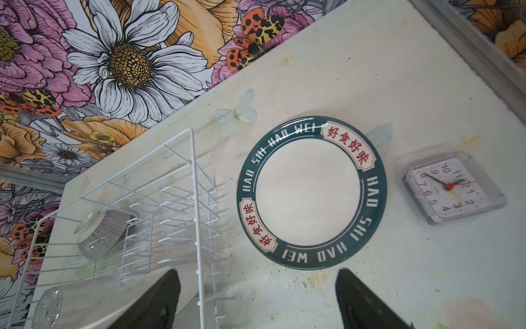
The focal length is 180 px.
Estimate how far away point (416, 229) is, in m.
0.206
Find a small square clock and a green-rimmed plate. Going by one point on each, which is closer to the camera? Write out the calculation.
Small square clock: at (453, 191), depth ~ 18.5 cm
Green-rimmed plate: at (313, 185), depth ~ 27.0 cm
Comparison: 18.5 < 27.0
Answer: small square clock
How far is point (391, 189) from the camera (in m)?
0.228
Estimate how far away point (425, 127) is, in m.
0.232
